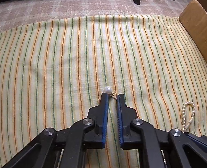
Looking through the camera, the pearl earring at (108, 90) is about 5.0 in away.
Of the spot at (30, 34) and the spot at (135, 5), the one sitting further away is the spot at (135, 5).
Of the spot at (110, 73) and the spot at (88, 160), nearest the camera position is the spot at (88, 160).
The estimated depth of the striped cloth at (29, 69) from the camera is 4.8 in.
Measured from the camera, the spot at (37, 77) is 4.8 in away.
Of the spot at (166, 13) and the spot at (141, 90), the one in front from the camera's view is the spot at (141, 90).
